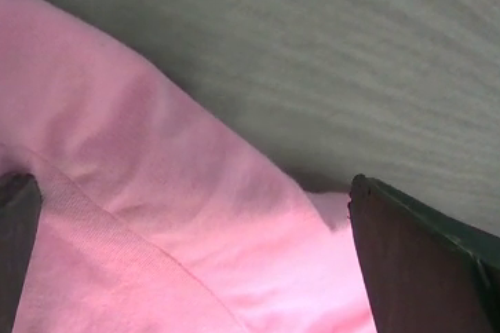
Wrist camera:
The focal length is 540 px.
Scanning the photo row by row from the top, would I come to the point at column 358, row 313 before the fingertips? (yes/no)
No.
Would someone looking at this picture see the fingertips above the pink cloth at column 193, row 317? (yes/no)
Yes.
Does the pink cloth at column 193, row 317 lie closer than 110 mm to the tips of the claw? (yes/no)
Yes.
